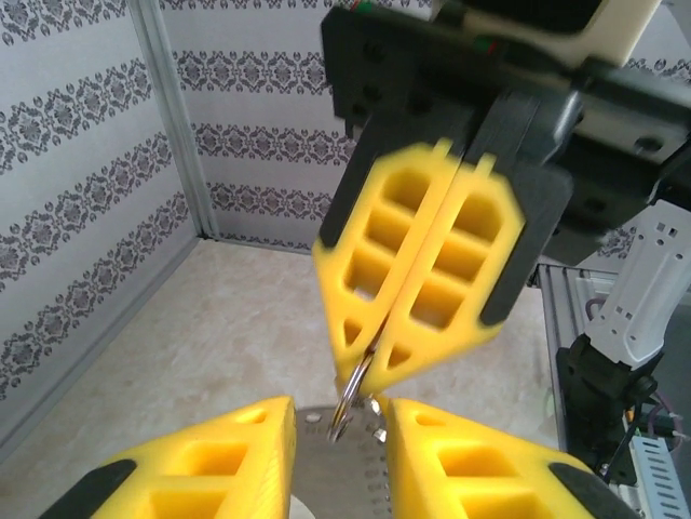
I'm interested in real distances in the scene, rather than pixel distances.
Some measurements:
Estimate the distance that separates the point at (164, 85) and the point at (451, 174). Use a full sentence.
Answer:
Going straight from the point at (164, 85) to the point at (451, 174) covers 0.840 m.
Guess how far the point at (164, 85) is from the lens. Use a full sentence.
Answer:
By my estimate, the point at (164, 85) is 0.798 m from the camera.
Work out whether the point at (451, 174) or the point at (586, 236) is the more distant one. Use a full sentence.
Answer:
Between the point at (586, 236) and the point at (451, 174), the one that lies farther from the camera is the point at (586, 236).
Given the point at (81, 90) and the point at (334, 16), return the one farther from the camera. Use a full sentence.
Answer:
For the point at (81, 90) versus the point at (334, 16), the deeper object is the point at (81, 90).
